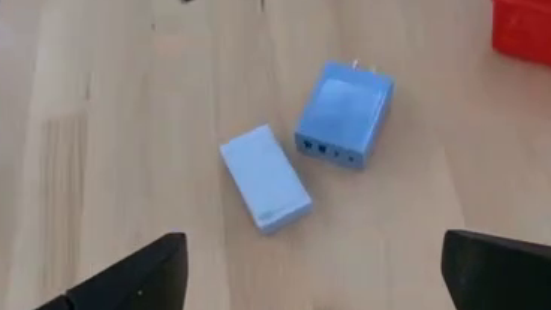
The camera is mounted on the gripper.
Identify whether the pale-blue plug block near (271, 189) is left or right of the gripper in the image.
left
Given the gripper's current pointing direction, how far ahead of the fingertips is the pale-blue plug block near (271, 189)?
about 17.3 cm
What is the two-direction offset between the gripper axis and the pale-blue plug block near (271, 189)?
1.3 cm to the left; 5.7 cm down
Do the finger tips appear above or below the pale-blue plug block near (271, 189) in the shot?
below
